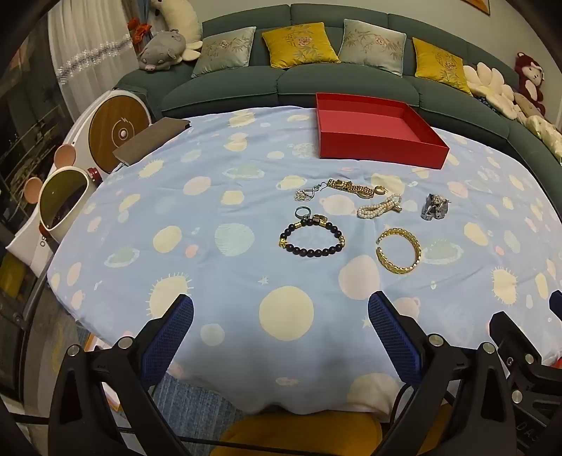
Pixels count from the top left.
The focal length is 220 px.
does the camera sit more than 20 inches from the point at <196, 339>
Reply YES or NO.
NO
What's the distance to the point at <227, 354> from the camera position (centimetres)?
~17.5 centimetres
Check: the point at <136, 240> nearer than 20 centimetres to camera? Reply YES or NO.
NO
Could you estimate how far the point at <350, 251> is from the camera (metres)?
~0.232 metres
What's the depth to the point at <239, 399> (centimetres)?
~15.0 centimetres
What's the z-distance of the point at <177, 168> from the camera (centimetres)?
~37.3 centimetres
